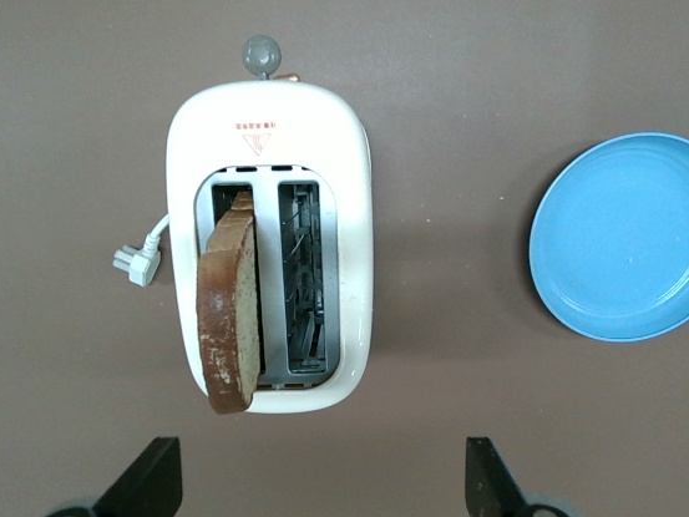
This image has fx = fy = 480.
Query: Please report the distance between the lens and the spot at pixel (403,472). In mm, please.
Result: 529 mm
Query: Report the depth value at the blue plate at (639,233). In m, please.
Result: 0.458 m
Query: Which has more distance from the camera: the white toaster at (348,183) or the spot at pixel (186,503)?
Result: the spot at pixel (186,503)
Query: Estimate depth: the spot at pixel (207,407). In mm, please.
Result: 517 mm
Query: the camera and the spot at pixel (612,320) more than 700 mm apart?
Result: no
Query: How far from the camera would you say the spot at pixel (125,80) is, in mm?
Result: 443 mm
